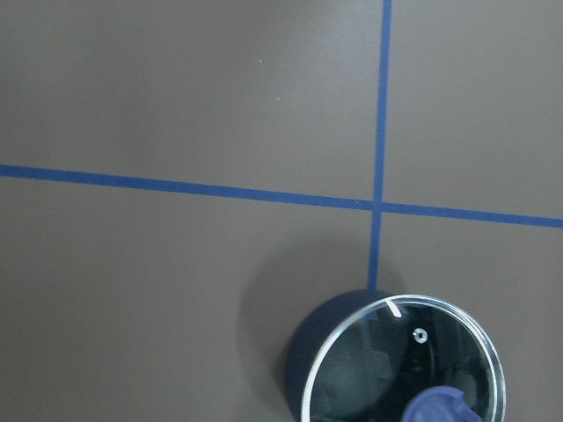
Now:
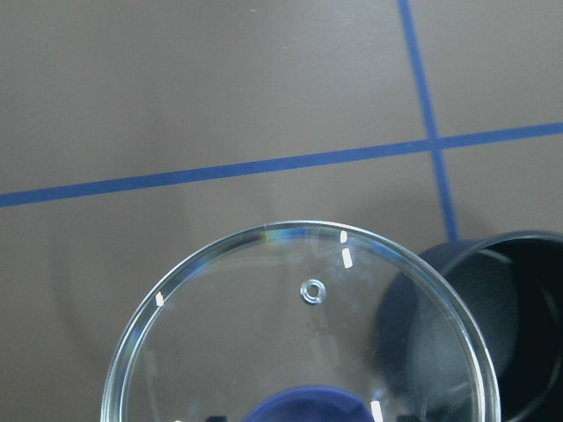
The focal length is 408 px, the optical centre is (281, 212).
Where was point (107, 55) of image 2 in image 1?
[55, 41]
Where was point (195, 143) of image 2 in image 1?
[113, 143]
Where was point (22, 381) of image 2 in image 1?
out of view
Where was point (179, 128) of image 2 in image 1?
[102, 125]
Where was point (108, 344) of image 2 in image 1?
out of view
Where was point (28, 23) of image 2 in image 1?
out of view
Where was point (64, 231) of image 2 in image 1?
out of view
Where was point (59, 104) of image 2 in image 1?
out of view
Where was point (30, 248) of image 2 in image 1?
out of view
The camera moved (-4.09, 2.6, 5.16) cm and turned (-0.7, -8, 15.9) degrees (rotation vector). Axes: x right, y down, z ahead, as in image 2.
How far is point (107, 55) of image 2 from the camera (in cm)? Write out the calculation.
Same point in image 1: (55, 41)
Lens distortion: small
Without the rotation = (55, 41) rotated by (0.7, 8, -15.9) degrees = (88, 104)
Parallax in y = 104 - 55 = 49 px
Pixels from centre = 104 - 212 = -108 px
Depth = (focal length · move down - pixels from centre · move ahead) / parallax = (408 · 2.6 - (-108) · 5.16) / 49 = (1060.8 - (-557.28)) / 49 = 1618.08 / 49 = 33.0 cm
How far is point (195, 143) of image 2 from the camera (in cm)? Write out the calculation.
Same point in image 1: (113, 143)
Lens distortion: small
Without the rotation = (113, 143) rotated by (0.7, 8, -15.9) degrees = (163, 180)
Parallax in y = 180 - 143 = 37 px
Pixels from centre = 180 - 212 = -32 px
Depth = (focal length · move down - pixels from centre · move ahead) / parallax = (408 · 2.6 - (-32) · 5.16) / 37 = (1060.8 - (-165.12)) / 37 = 1225.92 / 37 = 33.1 cm
